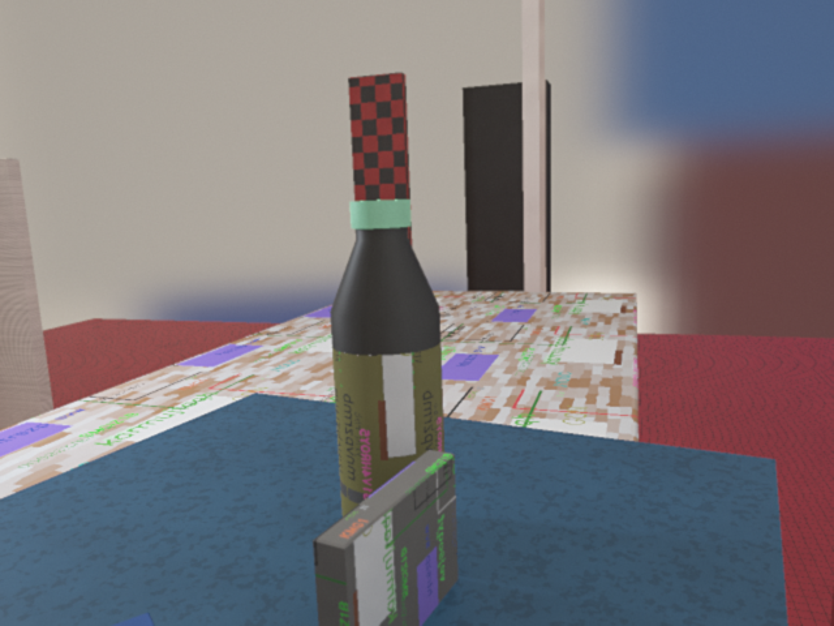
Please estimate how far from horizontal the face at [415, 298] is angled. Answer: 67°.
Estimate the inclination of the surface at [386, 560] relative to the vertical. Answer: 0°.
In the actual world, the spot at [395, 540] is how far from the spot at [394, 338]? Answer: 94 millimetres.
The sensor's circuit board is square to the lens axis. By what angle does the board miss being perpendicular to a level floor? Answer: 10°.
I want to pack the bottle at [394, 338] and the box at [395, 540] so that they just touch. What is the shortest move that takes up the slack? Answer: 15 millimetres.
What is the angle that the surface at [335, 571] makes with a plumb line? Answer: 0°.
